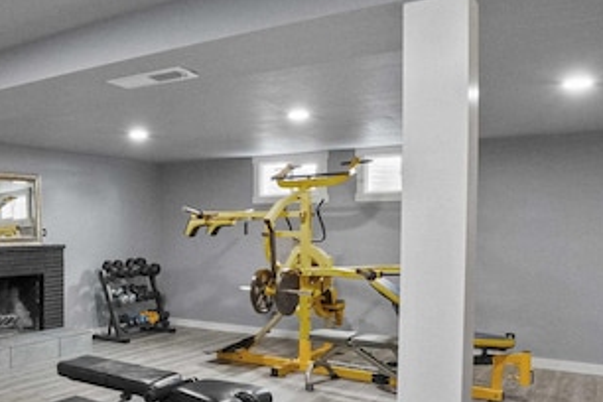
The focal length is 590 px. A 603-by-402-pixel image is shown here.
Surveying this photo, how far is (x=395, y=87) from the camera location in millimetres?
3939

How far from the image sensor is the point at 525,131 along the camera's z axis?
5.97m

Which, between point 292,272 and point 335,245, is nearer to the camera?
point 292,272

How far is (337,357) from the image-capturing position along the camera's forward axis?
6.20m

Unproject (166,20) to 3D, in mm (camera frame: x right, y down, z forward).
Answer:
(-529, -694, 2258)

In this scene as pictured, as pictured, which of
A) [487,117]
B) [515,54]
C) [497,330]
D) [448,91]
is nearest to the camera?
[448,91]

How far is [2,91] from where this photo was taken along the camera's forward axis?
108 inches

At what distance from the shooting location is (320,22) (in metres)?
2.04

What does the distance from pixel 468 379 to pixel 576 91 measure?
2.98 meters

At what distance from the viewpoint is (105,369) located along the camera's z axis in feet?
10.7

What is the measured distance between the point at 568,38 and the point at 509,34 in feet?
1.78

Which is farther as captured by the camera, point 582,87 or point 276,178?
point 276,178

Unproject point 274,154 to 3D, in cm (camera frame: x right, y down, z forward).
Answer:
(-37, -56, 736)

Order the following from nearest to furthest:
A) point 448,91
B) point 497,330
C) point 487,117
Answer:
point 448,91 → point 487,117 → point 497,330

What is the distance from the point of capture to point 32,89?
2.75 m

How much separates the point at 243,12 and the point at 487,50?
1275mm

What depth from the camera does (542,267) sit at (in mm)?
6258

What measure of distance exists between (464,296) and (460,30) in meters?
0.73

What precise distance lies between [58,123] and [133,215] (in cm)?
301

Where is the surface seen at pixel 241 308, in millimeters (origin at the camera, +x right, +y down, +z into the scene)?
(-797, 1385, 7489)

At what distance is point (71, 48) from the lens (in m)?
2.49

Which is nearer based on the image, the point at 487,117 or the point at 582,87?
the point at 582,87

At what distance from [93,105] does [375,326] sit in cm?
427
